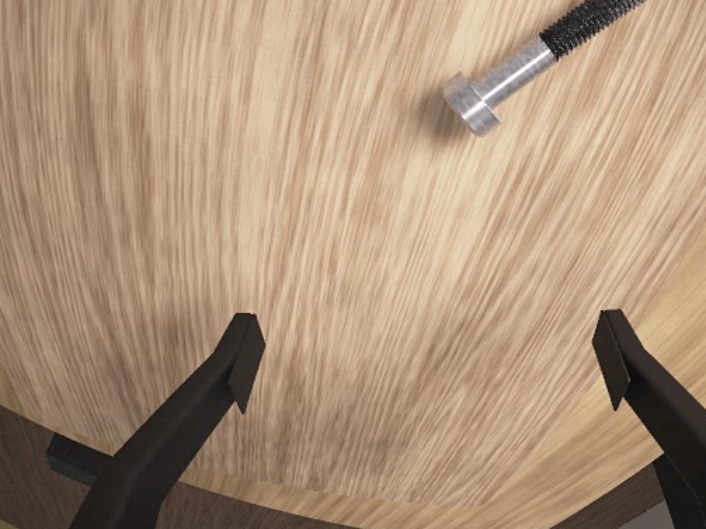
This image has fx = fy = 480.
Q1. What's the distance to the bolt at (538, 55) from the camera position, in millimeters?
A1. It's 110 millimeters away.

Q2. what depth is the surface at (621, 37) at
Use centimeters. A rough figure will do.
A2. The depth is 11 centimeters.

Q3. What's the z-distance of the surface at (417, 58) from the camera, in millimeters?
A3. The camera is 128 millimeters from the surface at (417, 58).

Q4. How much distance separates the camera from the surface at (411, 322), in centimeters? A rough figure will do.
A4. Close to 19 centimeters.

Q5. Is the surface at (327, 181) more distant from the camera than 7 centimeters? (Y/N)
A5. Y

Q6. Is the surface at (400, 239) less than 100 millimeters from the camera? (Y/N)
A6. N

